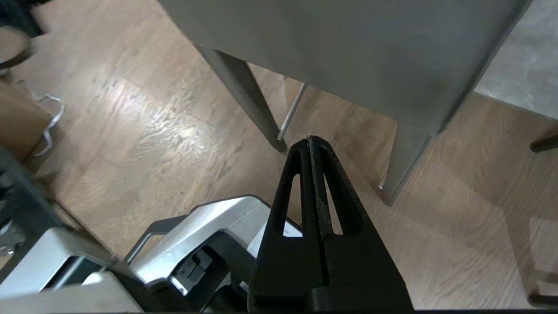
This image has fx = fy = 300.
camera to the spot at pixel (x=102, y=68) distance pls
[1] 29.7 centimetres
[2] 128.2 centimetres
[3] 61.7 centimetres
2
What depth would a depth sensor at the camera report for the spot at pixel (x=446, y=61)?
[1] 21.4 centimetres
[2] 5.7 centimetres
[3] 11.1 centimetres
1
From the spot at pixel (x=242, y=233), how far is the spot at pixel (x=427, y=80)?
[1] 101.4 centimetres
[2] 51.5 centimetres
2
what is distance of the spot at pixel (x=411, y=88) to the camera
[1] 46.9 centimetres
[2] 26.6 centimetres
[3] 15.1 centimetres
2
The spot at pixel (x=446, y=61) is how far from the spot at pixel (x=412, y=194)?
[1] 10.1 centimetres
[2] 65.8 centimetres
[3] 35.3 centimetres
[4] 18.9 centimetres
2
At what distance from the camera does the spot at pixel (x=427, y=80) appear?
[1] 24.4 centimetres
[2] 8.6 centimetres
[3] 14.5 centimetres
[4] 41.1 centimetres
1
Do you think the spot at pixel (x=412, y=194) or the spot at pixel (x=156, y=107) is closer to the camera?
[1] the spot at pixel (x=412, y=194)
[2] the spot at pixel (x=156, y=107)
1
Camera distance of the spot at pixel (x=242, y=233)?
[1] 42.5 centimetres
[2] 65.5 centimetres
2
